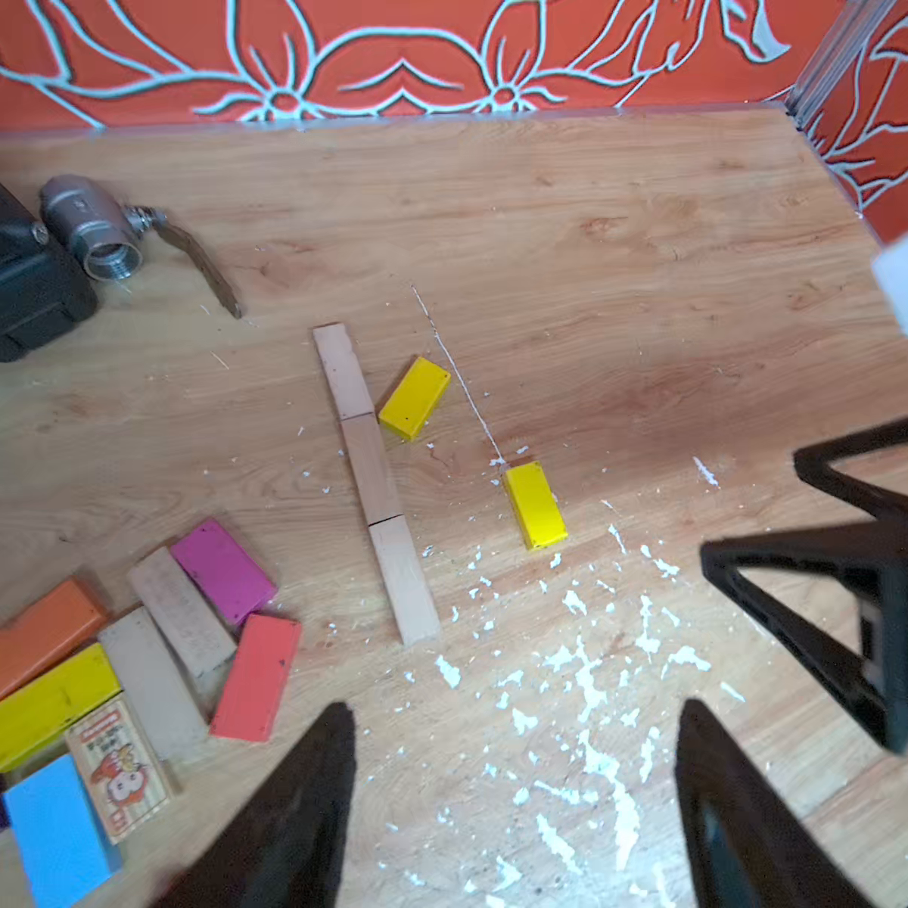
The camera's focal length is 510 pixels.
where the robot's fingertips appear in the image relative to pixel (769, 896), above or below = Above.
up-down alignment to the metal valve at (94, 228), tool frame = 2.0 inches up.
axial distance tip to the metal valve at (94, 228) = 12.1 inches.
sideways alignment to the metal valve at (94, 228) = 11.3 inches left.
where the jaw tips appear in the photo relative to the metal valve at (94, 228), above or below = Below.
